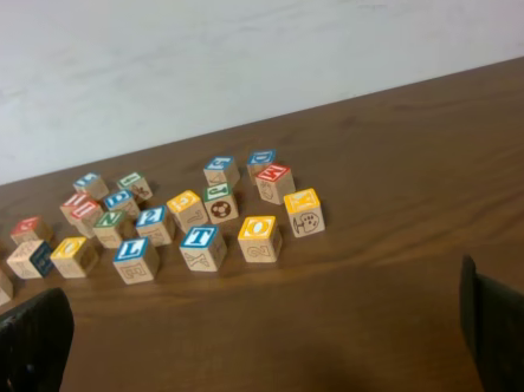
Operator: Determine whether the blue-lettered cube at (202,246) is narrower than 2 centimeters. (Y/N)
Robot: N
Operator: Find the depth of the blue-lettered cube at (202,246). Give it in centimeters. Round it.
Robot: 34 centimeters
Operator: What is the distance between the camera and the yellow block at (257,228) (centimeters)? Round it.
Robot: 34 centimeters
